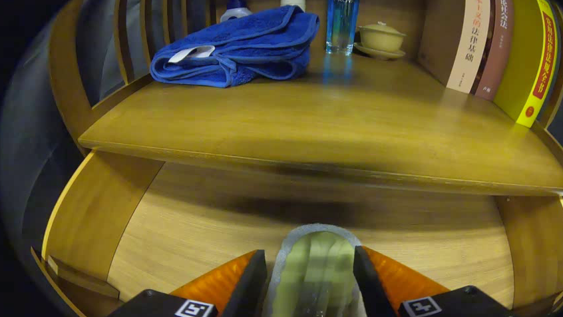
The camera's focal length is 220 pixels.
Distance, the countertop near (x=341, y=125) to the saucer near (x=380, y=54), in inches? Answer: 10.1
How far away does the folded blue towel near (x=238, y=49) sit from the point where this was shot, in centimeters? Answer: 18.9
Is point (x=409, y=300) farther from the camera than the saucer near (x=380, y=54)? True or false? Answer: False.
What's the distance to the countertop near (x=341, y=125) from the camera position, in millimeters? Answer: 145
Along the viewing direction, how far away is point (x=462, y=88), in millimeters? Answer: 210
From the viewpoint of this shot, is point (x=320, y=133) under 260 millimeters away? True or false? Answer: True.
